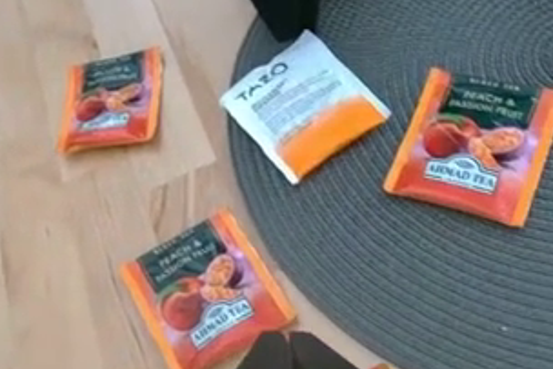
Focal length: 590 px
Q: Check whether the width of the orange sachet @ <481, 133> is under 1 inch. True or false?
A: False
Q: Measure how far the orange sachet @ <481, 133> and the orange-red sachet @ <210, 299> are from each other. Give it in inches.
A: 6.1 inches
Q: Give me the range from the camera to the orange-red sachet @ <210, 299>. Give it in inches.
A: 11.4 inches
